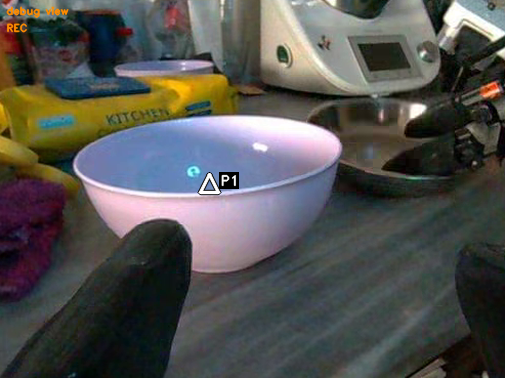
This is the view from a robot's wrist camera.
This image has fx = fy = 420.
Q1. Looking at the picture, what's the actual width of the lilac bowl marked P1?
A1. Roughly 0.117 m.

